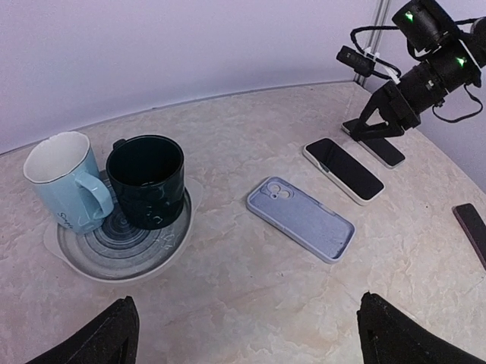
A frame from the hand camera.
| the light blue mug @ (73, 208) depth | 25 cm |
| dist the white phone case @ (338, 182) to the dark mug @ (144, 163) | 29 cm |
